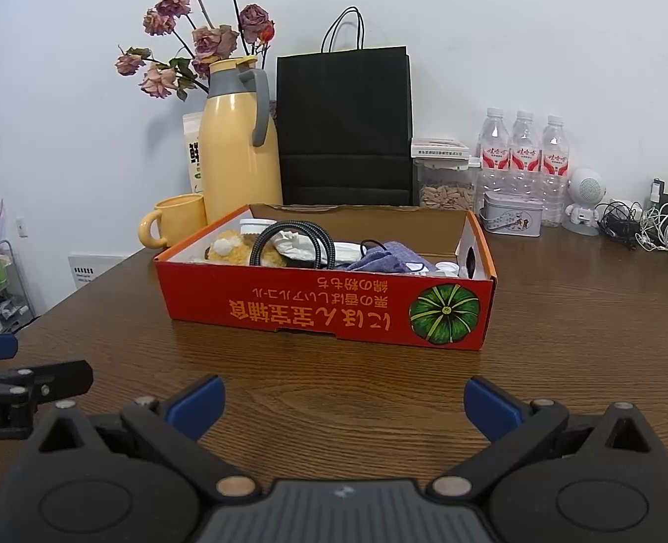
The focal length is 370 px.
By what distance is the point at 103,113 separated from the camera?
2.877 ft

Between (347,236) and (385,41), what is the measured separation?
44.5 cm

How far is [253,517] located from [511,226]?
2.123ft

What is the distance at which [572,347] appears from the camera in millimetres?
294

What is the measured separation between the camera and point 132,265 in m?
0.55

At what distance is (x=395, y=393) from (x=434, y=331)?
69 millimetres

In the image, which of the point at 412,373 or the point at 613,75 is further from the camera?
the point at 613,75

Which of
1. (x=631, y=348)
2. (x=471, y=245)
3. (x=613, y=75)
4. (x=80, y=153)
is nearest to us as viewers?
(x=631, y=348)

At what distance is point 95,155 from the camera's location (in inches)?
37.14

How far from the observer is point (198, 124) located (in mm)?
646

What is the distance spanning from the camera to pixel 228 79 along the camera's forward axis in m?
0.53

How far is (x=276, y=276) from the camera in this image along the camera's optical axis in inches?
12.44

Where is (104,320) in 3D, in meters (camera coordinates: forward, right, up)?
(0.387, -0.283, -0.056)

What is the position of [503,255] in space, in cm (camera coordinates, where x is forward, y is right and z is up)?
(51.1, 25.3, 2.7)

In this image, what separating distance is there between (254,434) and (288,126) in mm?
583

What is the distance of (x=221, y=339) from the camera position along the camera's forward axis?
0.34m

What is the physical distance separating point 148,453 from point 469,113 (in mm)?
761

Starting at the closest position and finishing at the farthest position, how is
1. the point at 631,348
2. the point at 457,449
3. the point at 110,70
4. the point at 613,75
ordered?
the point at 457,449 → the point at 631,348 → the point at 613,75 → the point at 110,70

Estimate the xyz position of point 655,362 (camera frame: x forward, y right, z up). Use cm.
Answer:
(25.2, 31.8, -8.5)

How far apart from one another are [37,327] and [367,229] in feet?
1.60

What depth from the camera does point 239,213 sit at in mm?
517

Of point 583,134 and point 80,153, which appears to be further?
point 80,153

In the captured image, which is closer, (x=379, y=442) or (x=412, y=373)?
(x=379, y=442)
